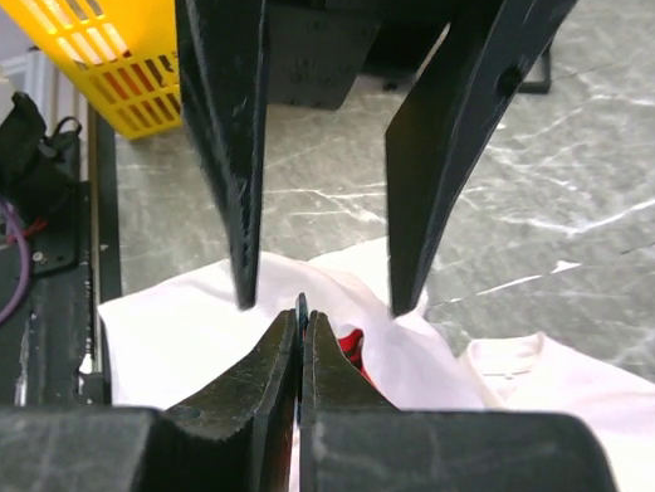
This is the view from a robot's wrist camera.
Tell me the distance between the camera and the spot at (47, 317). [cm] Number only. 49
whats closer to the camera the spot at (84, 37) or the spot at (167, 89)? spot at (84, 37)
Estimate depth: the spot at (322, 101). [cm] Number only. 19
